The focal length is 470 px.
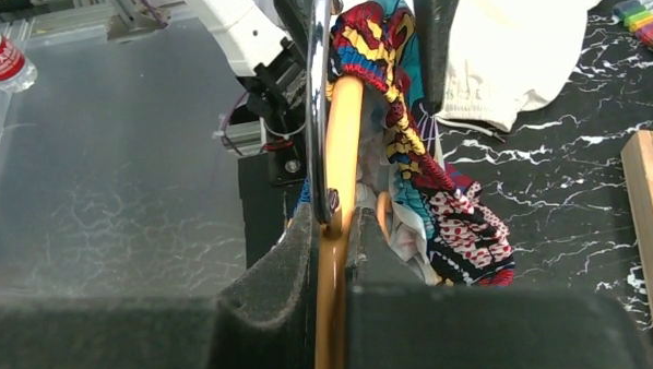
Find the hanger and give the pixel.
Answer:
(342, 127)

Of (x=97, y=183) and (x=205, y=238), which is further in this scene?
(x=97, y=183)

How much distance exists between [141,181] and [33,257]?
16.6 centimetres

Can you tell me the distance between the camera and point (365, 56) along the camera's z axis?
18.0cm

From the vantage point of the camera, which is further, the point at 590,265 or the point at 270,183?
the point at 270,183

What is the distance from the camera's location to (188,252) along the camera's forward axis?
24.69 inches

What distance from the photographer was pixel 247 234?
24.51 inches

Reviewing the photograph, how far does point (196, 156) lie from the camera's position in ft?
2.28

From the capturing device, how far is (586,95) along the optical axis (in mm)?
631

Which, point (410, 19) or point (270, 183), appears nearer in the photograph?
point (410, 19)

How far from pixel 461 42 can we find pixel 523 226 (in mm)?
276

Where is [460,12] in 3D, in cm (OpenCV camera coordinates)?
(19.7, -25.3, 67.1)

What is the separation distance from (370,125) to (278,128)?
0.47 meters

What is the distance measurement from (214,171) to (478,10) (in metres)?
0.45

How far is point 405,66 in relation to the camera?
21.8 centimetres

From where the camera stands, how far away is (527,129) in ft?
2.04

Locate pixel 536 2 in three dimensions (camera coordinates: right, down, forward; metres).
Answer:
(0.303, -0.262, 0.645)

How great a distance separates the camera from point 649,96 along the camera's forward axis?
61.5 cm
